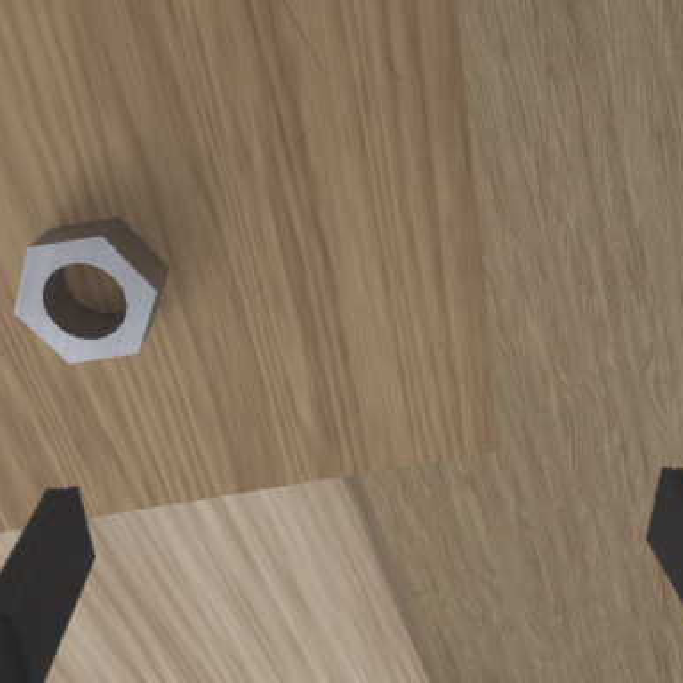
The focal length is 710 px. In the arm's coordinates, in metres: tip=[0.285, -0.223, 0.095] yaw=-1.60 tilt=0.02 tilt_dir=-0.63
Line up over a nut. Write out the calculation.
Nut: pixel (73, 317)
Where the gripper would land: (349, 291)
Offset right in the picture ≈ -0.089 m
Offset up in the picture ≈ -0.001 m
Picture right, in the arm's axes = (cos(yaw), sin(yaw)) = (cos(-1.60), sin(-1.60)) = (-0.029, -1.000)
Picture up, in the arm's axes = (-sin(yaw), cos(yaw)) = (1.000, -0.029)
Move = offset right × picture right + offset up × picture up = -0.089 × (-0.029, -1.000) + (-0.001) × (1.000, -0.029) = (0.002, 0.089) m
New position = tip + move = (0.285, -0.223) + (0.002, 0.089) = (0.287, -0.134) m
Length of the move = √(0.002² + 0.089²) = 0.089 m
Lined up before the move (within 0.02 m)? 0.089 ≥ 0.02, so no
